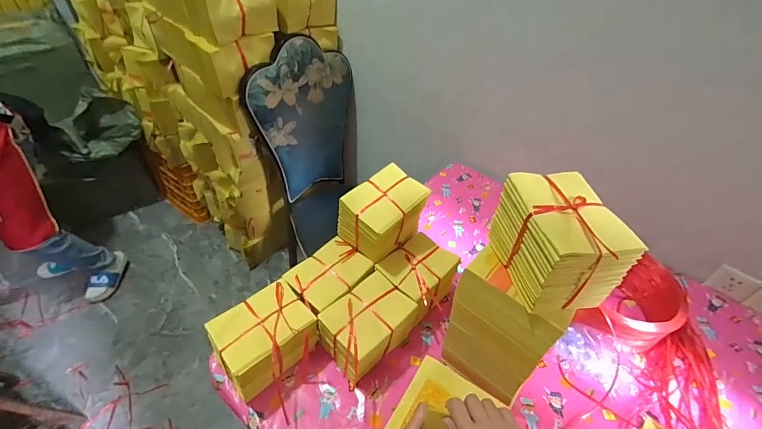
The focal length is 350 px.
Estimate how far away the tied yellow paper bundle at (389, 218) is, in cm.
78.0
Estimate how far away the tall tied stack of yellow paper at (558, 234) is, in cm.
52.1
